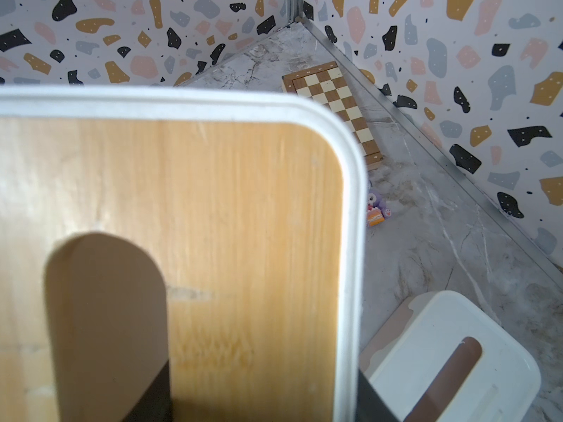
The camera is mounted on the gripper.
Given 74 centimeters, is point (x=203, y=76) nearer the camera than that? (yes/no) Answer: yes
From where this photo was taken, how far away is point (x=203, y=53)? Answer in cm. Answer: That's 58.9 centimeters.
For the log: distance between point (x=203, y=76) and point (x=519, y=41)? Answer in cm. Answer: They're about 54.6 centimeters apart.
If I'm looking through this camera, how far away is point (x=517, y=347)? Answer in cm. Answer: Roughly 29.4 centimeters.
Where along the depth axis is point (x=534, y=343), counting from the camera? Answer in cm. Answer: Point (x=534, y=343) sits about 37.7 centimeters away.
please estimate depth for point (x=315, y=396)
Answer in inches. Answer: I'd say 2.3 inches.
